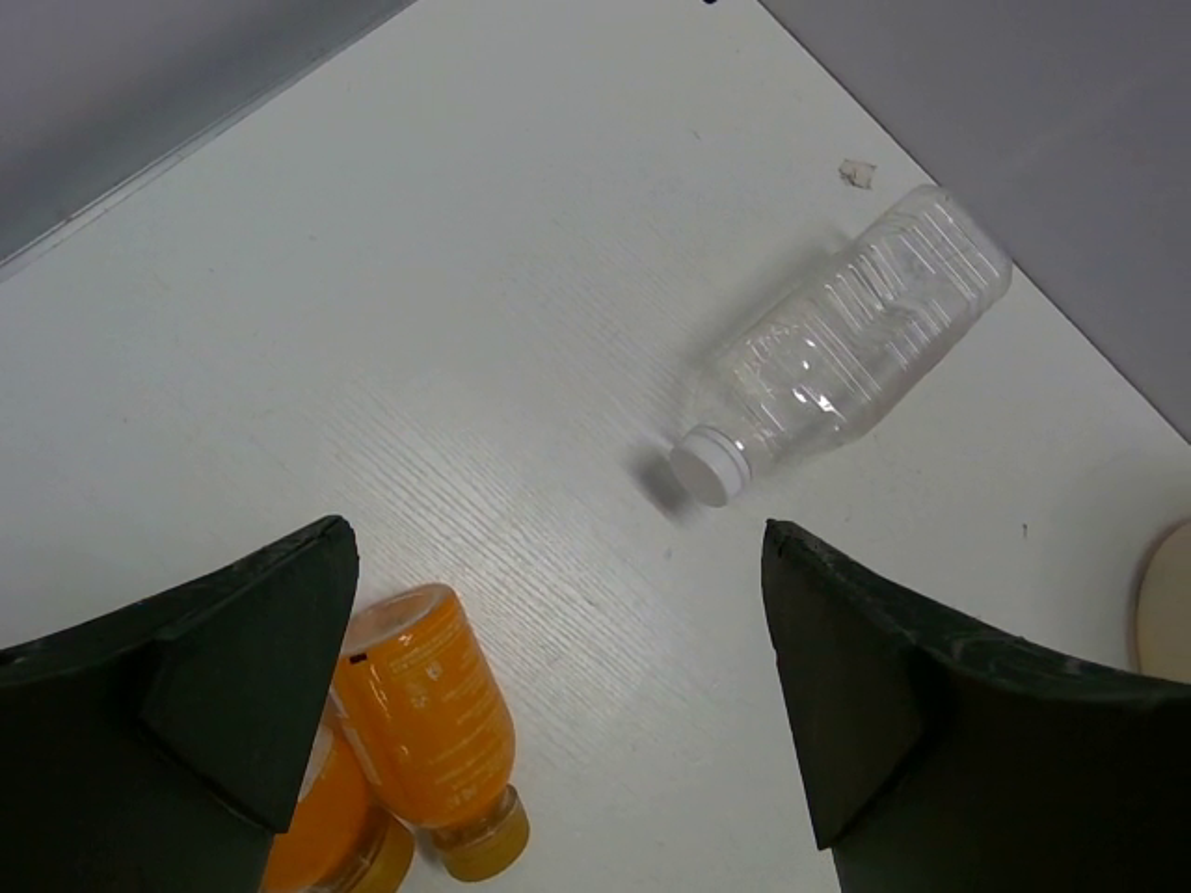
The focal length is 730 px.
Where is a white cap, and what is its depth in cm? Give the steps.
Location: (709, 464)
Opposite edges: (682, 439), (738, 494)
Size in the image = √((738 - 682)² + (494 - 439)²) = 78 px
True size ≈ 3.8 cm
Distance from the camera = focal length × true size / size in the image = 730 × 3.8 / 78 = 35.6 cm
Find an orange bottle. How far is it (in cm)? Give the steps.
Location: (415, 696)
Opposite edges: (366, 771), (506, 707)
Size in the image = √((506 - 366)² + (771 - 707)²) = 154 px
True size ≈ 5.9 cm
Distance from the camera = focal length × true size / size in the image = 730 × 5.9 / 154 = 28.0 cm
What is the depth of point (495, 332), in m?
0.394
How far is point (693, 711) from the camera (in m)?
0.380
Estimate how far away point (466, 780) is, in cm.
28.5
